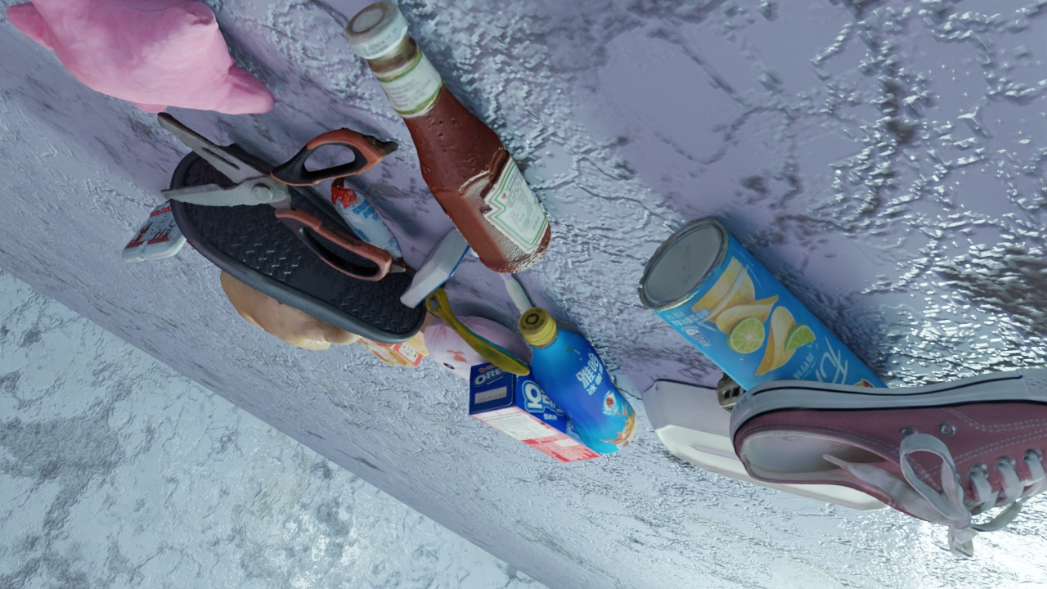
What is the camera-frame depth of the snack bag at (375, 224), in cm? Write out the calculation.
Opposite edges: (333, 180), (409, 271)
Real size across the view ~ 10.3 cm
Size in the image = sqrt((409 - 333)**2 + (271 - 180)**2) = 119 px
Focal length ~ 750 px
Distance from the camera = focal length * real size / size in the image = 750 * 10.3 / 119 = 64.9 cm
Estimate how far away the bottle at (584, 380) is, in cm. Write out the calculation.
Opposite edges: (524, 312), (627, 444)
Real size across the view ~ 16.4 cm
Size in the image = sqrt((627 - 524)**2 + (444 - 312)**2) = 167 px
Distance from the camera = focal length * real size / size in the image = 750 * 16.4 / 167 = 73.7 cm
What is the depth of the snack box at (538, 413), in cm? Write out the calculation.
Opposite edges: (469, 389), (600, 456)
Real size across the view ~ 15.8 cm
Size in the image = sqrt((600 - 469)**2 + (456 - 389)**2) = 147 px
Distance from the camera = focal length * real size / size in the image = 750 * 15.8 / 147 = 80.6 cm
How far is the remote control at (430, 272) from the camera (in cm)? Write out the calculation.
Opposite edges: (459, 231), (407, 306)
Real size across the view ~ 8.2 cm
Size in the image = sqrt((459 - 407)**2 + (306 - 231)**2) = 91 px
Distance from the camera = focal length * real size / size in the image = 750 * 8.2 / 91 = 67.6 cm
